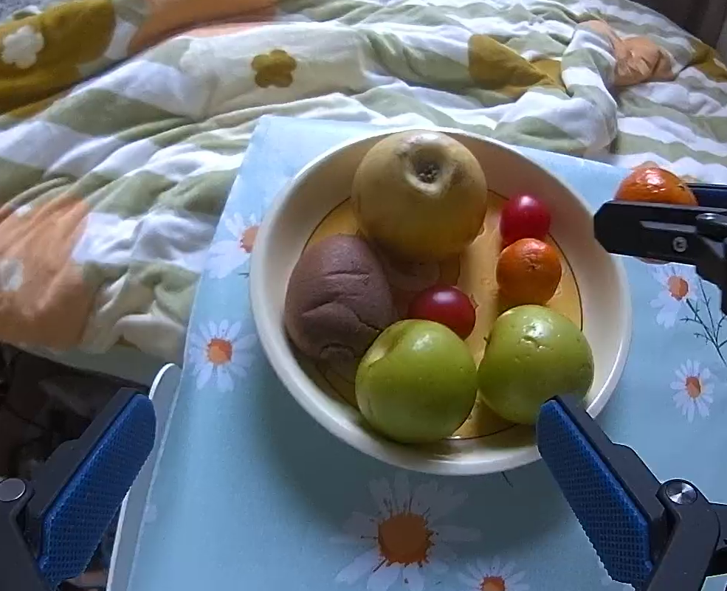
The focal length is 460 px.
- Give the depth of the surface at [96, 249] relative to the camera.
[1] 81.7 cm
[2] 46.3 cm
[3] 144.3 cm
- 2
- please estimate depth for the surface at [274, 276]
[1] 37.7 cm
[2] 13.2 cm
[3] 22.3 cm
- 3
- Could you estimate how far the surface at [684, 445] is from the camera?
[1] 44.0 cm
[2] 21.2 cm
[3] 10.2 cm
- 2
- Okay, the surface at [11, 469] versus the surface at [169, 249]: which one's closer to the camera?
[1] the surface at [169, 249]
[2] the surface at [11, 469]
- 1
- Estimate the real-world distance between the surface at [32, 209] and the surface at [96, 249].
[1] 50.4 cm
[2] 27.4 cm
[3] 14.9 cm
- 3
